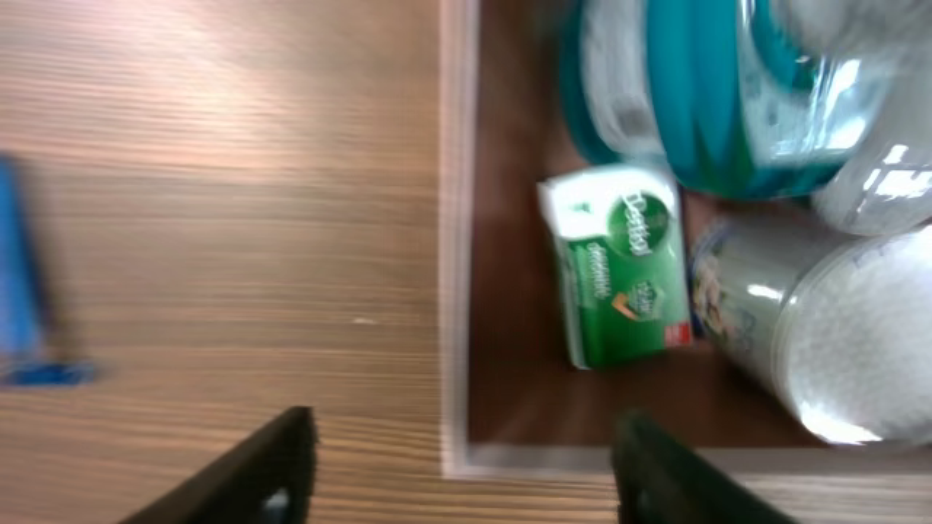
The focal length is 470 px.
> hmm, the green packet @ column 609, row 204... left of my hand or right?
That's right.
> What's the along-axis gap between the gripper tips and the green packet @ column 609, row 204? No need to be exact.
About 5 in.
